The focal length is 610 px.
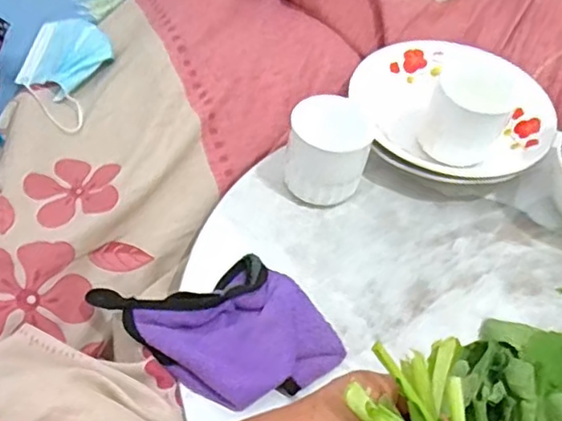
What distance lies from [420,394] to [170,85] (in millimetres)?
365

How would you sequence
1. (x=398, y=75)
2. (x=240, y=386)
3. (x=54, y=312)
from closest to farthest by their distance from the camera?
(x=240, y=386) → (x=54, y=312) → (x=398, y=75)

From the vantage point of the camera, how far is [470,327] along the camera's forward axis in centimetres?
45.8

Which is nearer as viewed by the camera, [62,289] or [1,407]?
[1,407]

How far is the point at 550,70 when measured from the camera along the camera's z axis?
623mm

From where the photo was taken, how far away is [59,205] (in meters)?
0.481

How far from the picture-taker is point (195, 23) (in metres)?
0.615

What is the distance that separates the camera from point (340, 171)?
0.502 m

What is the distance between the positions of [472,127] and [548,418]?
242 mm

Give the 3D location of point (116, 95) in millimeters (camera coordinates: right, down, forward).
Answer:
(-153, -106, 568)

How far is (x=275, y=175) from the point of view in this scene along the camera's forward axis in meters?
0.545

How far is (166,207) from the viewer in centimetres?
51.5

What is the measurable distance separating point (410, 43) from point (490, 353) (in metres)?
0.334

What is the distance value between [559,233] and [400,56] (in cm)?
22.0

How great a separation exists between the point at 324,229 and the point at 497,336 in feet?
0.508

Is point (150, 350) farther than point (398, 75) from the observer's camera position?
No

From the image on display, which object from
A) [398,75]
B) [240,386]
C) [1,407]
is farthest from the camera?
[398,75]

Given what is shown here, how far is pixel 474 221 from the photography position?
529 millimetres

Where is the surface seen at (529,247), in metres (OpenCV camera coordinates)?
(0.200, 0.032, 0.519)

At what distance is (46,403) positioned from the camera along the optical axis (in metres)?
0.344

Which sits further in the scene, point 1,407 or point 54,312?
point 54,312

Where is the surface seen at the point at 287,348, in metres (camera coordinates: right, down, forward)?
(0.004, 0.094, 0.409)

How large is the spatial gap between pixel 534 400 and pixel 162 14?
1.592 feet
